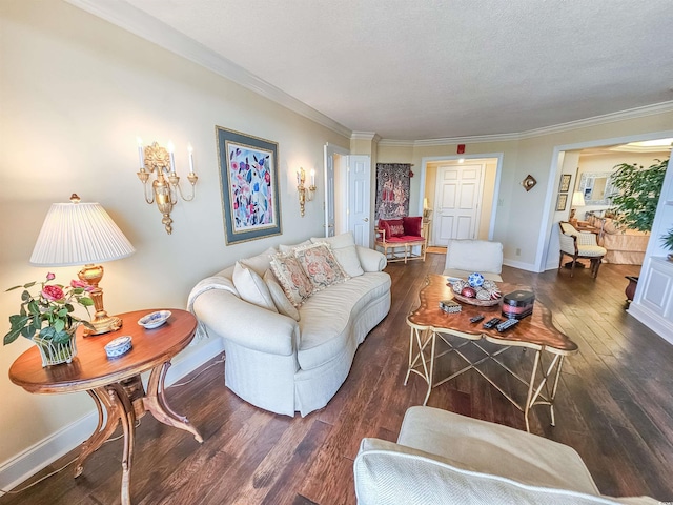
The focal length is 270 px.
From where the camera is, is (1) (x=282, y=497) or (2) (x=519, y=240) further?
(2) (x=519, y=240)

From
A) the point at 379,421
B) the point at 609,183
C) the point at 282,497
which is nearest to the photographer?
the point at 282,497

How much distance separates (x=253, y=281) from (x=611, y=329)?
355 centimetres

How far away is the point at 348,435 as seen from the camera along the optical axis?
5.13 feet

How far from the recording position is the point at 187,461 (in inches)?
55.4

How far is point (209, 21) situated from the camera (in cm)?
164

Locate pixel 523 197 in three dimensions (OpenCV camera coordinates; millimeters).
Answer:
(3403, -1006, 4844)

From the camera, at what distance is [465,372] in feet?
6.89

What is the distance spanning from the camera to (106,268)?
1.56 meters

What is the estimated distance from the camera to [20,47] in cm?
119

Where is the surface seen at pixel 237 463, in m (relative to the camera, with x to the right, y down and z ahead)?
(-0.53, 1.11, 1.40)

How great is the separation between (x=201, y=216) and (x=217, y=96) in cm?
98

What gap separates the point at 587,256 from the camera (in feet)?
14.3

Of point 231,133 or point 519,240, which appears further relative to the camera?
point 519,240

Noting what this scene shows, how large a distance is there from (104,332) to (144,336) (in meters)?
0.23

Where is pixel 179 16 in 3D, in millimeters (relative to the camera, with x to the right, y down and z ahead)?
(-947, -1422, 1601)

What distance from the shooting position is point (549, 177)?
4391 mm

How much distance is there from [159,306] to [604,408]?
10.0 ft

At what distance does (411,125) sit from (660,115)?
116 inches

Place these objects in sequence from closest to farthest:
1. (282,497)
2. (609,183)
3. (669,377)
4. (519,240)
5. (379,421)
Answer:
(282,497) < (379,421) < (669,377) < (519,240) < (609,183)

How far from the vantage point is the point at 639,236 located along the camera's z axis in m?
4.90

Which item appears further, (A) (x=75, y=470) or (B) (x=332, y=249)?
(B) (x=332, y=249)

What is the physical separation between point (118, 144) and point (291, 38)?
51.4 inches
